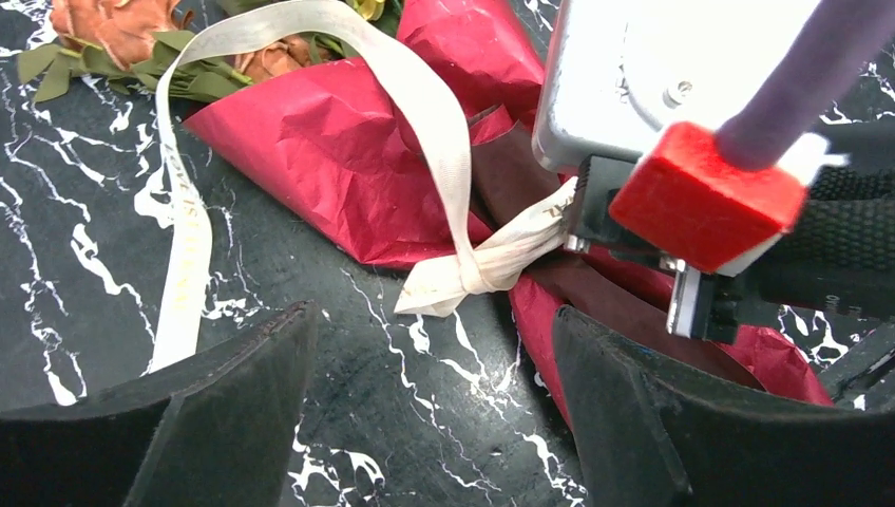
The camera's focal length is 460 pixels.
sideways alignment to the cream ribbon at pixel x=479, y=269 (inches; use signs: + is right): +0.9
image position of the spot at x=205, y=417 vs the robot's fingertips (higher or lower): lower
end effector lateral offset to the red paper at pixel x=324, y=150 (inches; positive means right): -2.3
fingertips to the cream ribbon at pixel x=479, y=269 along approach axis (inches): 2.8
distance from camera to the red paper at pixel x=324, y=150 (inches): 9.7
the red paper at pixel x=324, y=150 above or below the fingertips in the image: above
